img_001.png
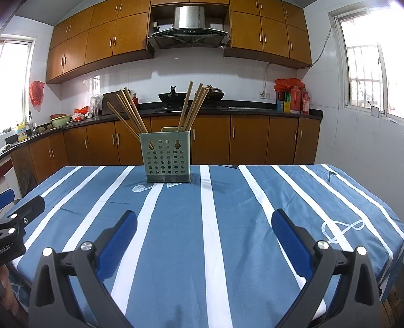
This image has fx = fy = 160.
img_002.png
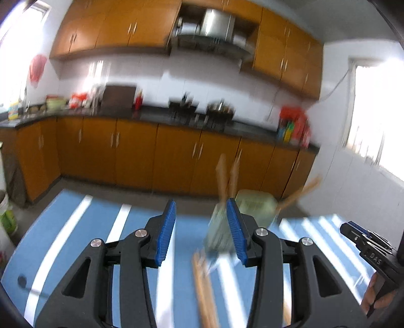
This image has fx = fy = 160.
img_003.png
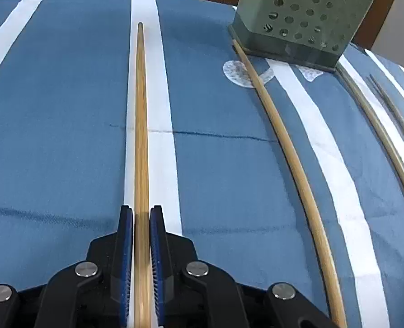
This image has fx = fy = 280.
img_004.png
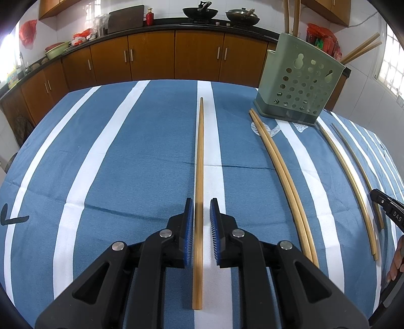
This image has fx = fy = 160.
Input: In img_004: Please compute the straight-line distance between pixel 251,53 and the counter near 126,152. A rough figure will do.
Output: 53 inches
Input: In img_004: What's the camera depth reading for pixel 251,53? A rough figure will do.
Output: 40 inches
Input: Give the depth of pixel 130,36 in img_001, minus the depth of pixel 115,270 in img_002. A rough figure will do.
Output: 41 inches
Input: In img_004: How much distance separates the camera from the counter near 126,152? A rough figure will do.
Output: 6 inches
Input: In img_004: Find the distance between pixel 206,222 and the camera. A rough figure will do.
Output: 5 inches
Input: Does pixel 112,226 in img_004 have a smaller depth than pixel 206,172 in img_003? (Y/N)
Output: Y
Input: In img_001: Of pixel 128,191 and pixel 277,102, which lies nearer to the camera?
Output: Pixel 128,191
